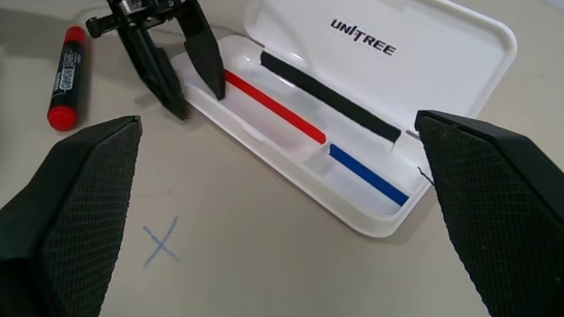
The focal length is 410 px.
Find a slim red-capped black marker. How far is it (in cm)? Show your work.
Pixel: (62, 112)
Edges: (56, 77), (81, 80)
Apparent span = √((81 - 56)² + (80 - 77)²) = 25 px
True span ≈ 1.7 cm
Distance = focal length × true span / apparent span = 410 × 1.7 / 25 = 27.9 cm
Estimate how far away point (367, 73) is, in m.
0.31
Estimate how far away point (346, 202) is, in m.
0.23
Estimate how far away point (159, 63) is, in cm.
28.1
